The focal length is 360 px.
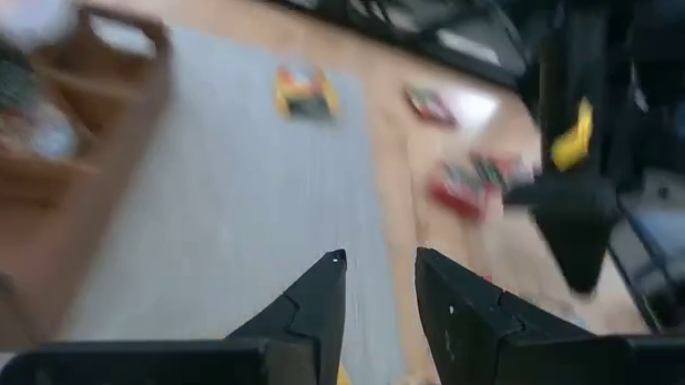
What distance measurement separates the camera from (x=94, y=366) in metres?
0.035

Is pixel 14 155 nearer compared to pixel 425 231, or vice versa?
pixel 14 155

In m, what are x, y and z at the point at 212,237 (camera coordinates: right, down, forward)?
(-0.089, 0.031, 0.245)

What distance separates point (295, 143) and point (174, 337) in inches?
7.89

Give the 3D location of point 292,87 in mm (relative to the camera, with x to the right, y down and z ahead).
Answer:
(-55, -114, 390)

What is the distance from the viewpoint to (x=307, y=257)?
0.258m

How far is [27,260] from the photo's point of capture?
0.151m

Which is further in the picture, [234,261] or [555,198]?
[234,261]

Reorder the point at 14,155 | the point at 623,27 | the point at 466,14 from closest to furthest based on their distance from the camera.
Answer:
the point at 14,155
the point at 623,27
the point at 466,14

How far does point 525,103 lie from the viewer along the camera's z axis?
615 millimetres

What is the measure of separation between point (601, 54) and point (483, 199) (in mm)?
180

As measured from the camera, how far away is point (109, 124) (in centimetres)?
25.7

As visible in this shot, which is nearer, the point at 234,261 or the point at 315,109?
the point at 234,261

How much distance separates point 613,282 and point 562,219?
22.5 cm

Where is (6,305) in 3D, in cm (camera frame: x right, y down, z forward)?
(-13.8, 4.6, 14.6)

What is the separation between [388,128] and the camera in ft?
1.374

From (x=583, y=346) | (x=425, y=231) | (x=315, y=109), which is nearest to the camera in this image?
(x=583, y=346)

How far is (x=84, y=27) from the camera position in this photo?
0.275 meters

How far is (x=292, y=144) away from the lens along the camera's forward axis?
340 millimetres

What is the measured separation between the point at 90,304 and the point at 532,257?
352 millimetres

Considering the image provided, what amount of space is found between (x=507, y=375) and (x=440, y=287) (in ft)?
0.091

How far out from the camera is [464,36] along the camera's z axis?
28.46 inches

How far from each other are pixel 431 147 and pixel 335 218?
183 millimetres
